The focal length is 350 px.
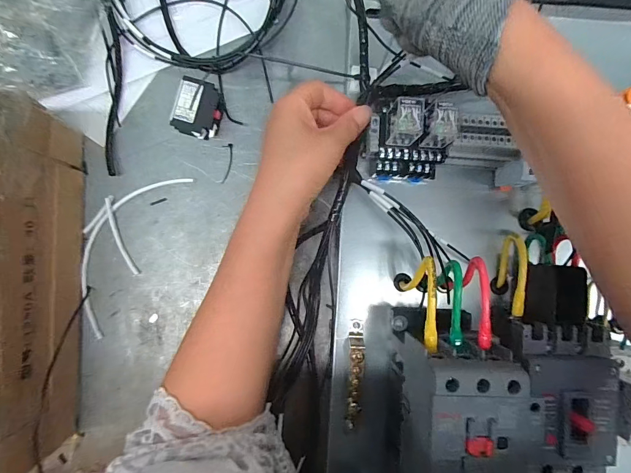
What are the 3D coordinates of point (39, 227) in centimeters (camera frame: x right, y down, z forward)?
(-22.2, -0.8, 27.9)

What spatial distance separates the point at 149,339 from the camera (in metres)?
0.33

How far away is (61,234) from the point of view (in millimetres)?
302

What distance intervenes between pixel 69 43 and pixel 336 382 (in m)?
0.40

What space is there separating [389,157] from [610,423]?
0.28 metres

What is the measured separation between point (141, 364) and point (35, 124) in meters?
0.23

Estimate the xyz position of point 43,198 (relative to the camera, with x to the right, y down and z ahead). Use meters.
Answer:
(-0.222, -0.031, 0.284)

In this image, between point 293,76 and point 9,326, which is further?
point 293,76

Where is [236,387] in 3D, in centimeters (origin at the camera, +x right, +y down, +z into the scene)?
(-5.8, 11.0, 25.3)

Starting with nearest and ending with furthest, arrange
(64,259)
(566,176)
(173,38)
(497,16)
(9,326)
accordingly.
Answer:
1. (497,16)
2. (566,176)
3. (9,326)
4. (64,259)
5. (173,38)

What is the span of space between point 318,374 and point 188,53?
33.6cm

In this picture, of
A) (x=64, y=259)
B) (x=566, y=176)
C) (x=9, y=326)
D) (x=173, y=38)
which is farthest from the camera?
(x=173, y=38)

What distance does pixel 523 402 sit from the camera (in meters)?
0.22

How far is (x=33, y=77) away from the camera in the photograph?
1.021ft

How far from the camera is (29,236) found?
0.27m

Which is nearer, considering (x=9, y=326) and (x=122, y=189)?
(x=9, y=326)

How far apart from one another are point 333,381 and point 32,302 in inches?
10.24

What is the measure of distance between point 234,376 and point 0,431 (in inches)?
6.31

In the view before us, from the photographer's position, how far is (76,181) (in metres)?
0.32

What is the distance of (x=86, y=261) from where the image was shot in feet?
1.07

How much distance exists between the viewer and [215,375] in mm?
248

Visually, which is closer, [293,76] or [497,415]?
[497,415]

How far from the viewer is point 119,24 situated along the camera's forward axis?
1.080 ft
